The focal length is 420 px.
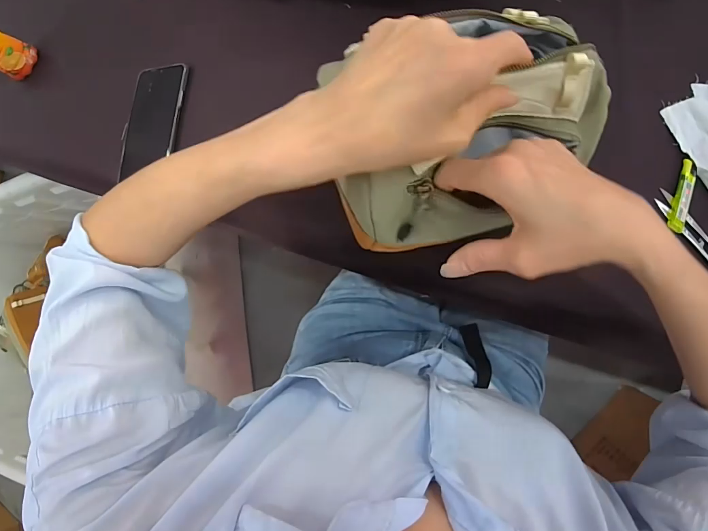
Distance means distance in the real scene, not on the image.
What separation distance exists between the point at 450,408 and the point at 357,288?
12.87 inches

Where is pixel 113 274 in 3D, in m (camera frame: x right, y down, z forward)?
(-0.157, 0.006, 0.243)

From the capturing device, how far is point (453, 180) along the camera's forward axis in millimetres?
247

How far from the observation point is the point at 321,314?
1.909 ft

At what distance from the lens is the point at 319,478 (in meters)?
0.206

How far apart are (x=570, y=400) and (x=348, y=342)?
0.918 metres

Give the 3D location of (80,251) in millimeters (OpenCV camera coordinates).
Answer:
(-183, -9, 238)

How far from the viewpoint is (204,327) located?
906 millimetres

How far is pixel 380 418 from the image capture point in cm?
25.4

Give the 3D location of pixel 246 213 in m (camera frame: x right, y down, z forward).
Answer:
(-0.158, -0.077, 0.604)

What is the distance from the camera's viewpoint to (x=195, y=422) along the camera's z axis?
25.8 cm

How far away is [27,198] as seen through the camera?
25.62 inches

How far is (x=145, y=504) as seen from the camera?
6.37 inches

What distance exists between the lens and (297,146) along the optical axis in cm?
20.0
